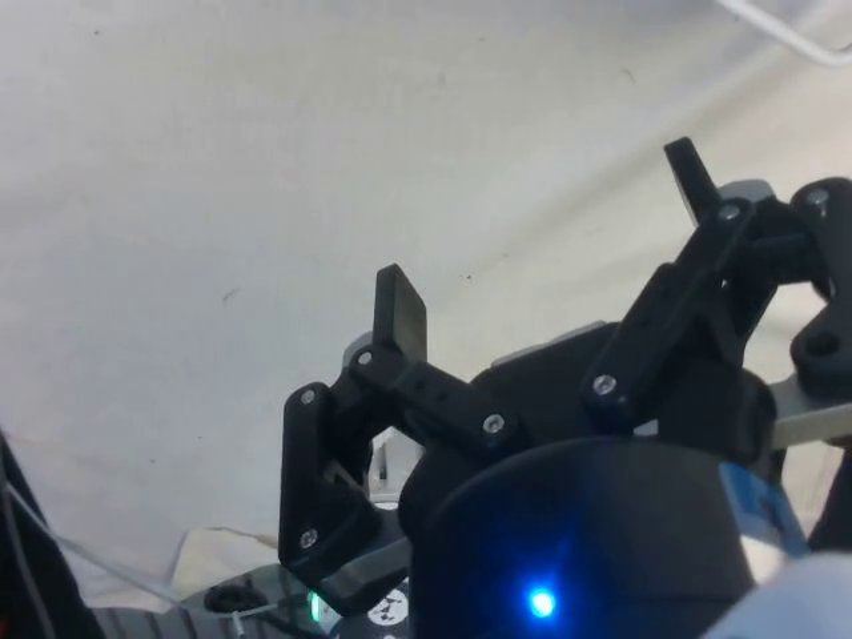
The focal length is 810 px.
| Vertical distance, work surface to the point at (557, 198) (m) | 0.00 |
